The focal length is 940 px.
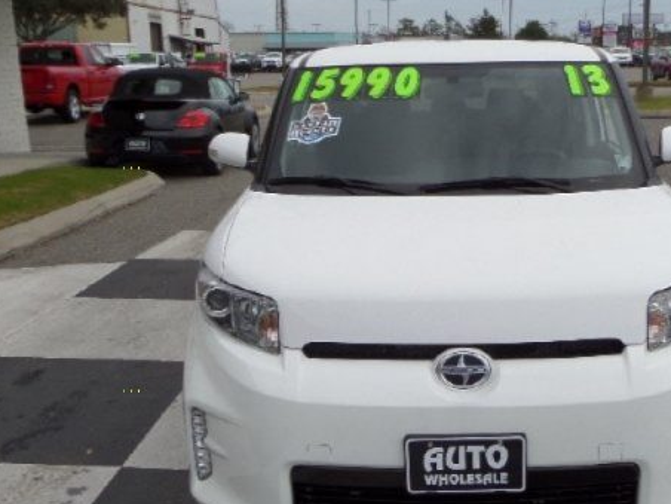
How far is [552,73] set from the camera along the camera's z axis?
4.23 metres

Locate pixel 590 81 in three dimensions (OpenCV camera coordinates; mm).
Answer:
(1155, -775, 4236)

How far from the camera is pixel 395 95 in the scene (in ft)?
13.8

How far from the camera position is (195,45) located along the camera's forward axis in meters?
66.9

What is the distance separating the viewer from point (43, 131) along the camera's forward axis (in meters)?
23.3

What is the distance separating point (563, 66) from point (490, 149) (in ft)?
2.17

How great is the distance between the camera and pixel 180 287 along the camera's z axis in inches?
286

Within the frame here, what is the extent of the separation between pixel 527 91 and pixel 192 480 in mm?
2223

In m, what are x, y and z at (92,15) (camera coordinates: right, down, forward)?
(-13.16, -12.83, 53.83)

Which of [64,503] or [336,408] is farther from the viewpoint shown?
[64,503]

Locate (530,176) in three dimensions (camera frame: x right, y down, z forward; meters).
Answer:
(0.80, -0.31, 3.80)

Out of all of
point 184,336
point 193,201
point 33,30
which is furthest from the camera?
point 33,30

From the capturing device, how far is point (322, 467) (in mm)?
2750

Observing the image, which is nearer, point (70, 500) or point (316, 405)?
point (316, 405)

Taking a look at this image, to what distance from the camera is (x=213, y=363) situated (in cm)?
302

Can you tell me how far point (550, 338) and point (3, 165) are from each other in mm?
12863

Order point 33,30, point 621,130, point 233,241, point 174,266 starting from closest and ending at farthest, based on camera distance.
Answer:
1. point 233,241
2. point 621,130
3. point 174,266
4. point 33,30

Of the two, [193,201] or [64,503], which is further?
[193,201]

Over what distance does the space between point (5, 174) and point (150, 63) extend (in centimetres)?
2509

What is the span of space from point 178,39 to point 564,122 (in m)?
69.7

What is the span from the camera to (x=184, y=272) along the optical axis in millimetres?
7744

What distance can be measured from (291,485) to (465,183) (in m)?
1.52

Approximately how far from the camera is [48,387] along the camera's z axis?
520 centimetres
